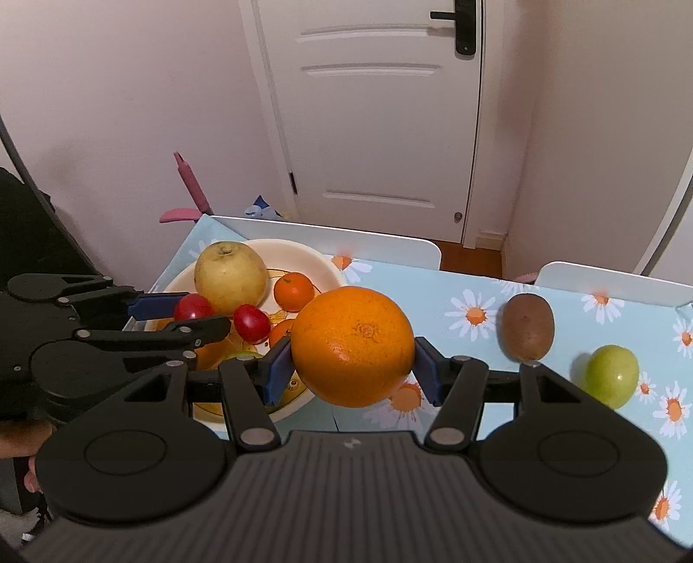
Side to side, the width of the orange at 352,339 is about 1.9 in.
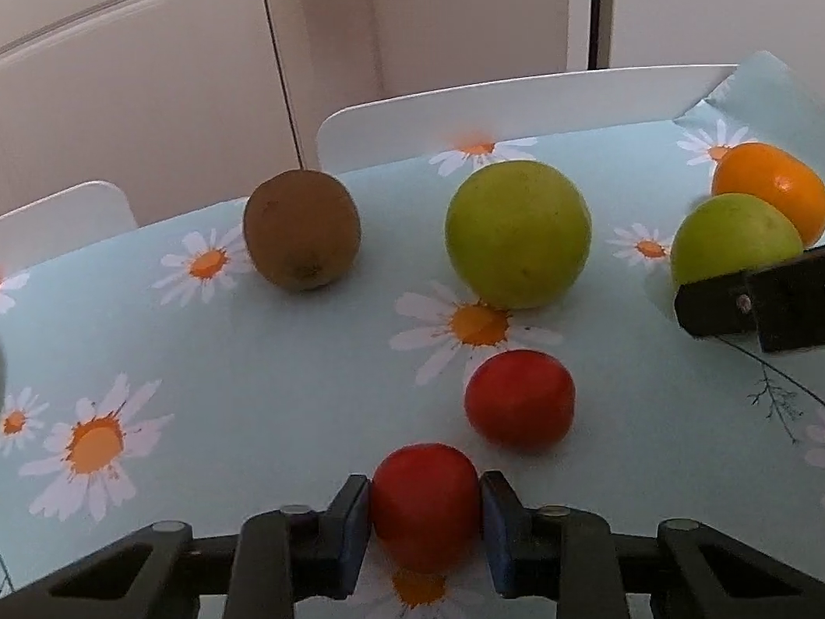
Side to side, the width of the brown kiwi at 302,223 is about 1.9 in.
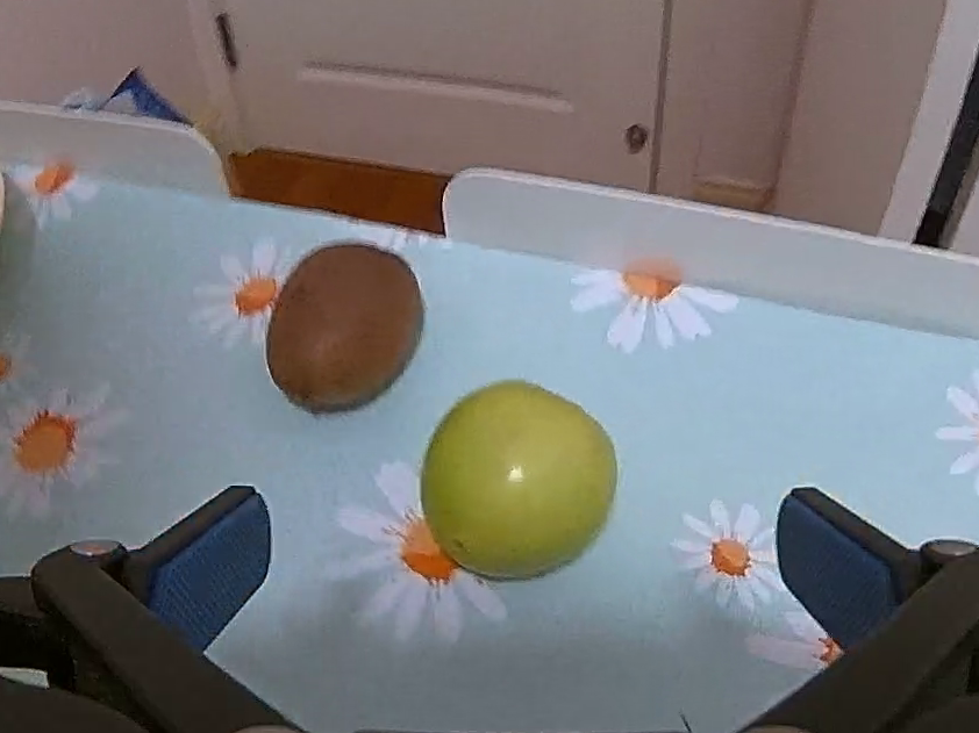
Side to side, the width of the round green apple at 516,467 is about 2.1 in.
